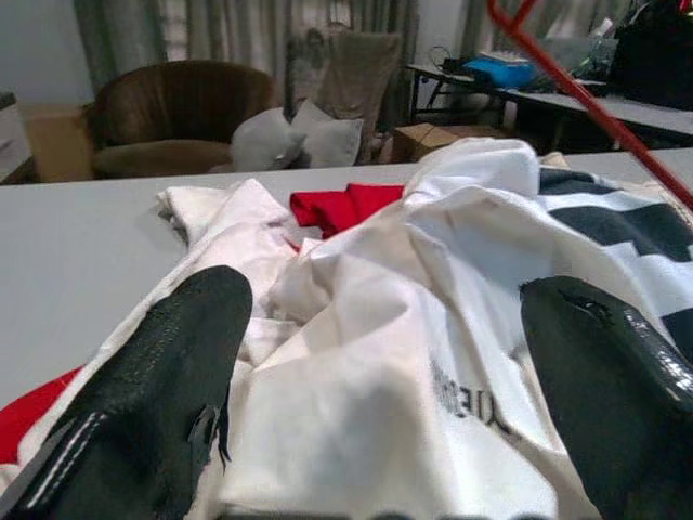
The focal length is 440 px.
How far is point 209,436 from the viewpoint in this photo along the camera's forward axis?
0.078 meters

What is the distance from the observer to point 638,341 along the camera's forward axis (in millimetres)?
68

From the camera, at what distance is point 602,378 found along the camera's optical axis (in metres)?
0.073

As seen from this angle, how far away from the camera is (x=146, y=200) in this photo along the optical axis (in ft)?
1.656

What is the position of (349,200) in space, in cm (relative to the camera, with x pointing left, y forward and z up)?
(0.0, 48.6, 6.8)

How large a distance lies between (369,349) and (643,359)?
8.6cm

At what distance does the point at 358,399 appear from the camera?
0.129 m

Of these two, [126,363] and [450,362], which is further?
[450,362]

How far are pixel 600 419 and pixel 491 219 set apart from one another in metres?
0.117

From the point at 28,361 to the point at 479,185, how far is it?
0.945ft

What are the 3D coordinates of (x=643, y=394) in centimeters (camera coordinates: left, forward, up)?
(-4.3, 6.5, -1.9)

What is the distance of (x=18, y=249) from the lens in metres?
0.397

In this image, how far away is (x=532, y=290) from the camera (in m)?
0.099

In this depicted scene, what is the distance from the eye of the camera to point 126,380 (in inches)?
2.41

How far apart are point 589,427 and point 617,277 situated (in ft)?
0.344

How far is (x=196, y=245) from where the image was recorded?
1.157 ft

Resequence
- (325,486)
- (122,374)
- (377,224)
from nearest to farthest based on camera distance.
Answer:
(122,374)
(325,486)
(377,224)

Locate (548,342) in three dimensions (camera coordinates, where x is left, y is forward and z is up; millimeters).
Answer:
(-41, 90, -16)

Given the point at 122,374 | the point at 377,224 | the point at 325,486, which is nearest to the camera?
the point at 122,374

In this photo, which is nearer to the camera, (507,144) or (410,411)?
(410,411)

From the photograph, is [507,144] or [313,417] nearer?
[313,417]

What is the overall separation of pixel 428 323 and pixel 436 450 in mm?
46
